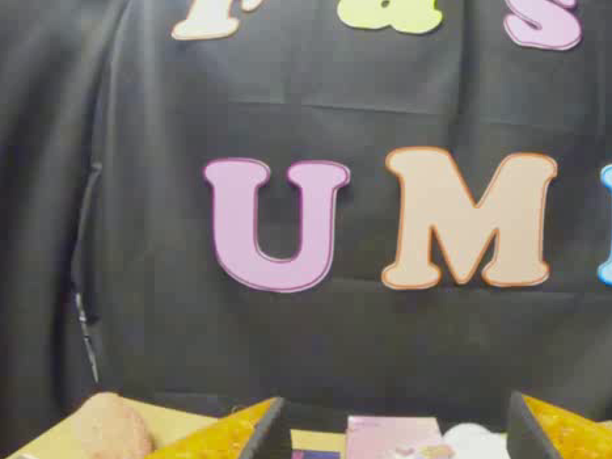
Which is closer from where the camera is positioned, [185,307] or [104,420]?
[104,420]

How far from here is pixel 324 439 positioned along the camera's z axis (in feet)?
2.34

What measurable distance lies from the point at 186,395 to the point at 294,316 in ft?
1.16

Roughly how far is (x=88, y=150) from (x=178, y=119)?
0.25m

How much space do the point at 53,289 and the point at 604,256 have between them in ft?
4.13

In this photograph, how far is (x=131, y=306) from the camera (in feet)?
3.06

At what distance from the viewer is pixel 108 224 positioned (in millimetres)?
935

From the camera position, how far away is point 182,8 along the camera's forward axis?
914mm

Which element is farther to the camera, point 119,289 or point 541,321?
point 119,289

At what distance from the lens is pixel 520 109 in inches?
31.55

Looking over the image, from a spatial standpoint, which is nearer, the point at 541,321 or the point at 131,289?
the point at 541,321

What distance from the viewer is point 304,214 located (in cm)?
87.7

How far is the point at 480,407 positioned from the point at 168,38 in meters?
1.22

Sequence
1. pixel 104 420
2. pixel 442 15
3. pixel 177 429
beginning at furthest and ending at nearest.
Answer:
1. pixel 442 15
2. pixel 177 429
3. pixel 104 420

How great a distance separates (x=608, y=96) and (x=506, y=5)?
34.7cm

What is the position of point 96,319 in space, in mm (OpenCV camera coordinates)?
(-521, 238, 939)

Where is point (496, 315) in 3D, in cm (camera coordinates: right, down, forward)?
(39.0, 20.9, 81.7)

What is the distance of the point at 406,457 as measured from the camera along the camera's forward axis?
0.53 meters

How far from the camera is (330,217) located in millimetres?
868

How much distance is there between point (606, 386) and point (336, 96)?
0.96 metres

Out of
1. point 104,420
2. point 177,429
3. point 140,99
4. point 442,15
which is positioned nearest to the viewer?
point 104,420

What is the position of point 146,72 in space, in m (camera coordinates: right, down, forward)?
(-0.403, -0.419, 0.924)

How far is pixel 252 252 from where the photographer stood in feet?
2.95
